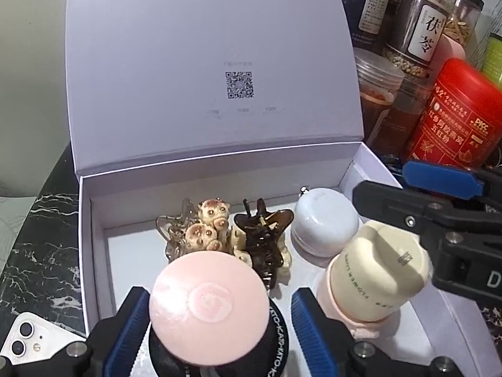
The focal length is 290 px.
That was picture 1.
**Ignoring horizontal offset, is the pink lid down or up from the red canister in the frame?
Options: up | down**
down

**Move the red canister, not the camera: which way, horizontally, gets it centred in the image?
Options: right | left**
left

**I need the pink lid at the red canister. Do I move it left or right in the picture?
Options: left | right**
right

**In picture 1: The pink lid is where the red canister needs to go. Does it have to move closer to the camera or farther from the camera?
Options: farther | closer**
closer

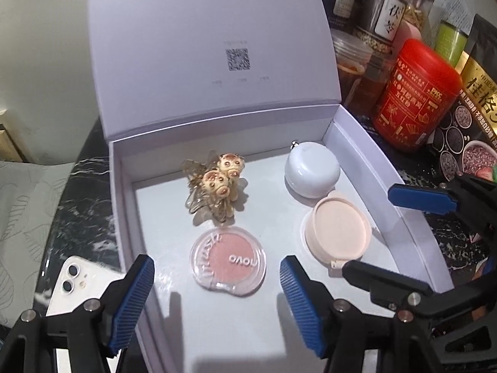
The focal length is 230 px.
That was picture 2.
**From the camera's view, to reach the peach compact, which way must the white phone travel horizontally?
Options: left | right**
right

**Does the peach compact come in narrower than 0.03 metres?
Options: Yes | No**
No

